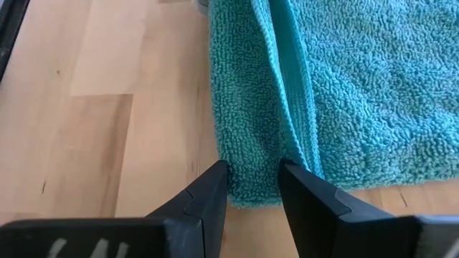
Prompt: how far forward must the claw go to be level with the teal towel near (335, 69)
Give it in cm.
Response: Still 3.9 cm.

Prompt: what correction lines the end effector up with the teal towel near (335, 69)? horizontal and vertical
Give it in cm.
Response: I'd say 4.9 cm right and 4.2 cm up.

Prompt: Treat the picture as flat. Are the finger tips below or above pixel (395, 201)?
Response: The finger tips appear above pixel (395, 201) in the picture.

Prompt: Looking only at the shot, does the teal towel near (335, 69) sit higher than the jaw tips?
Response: Yes.

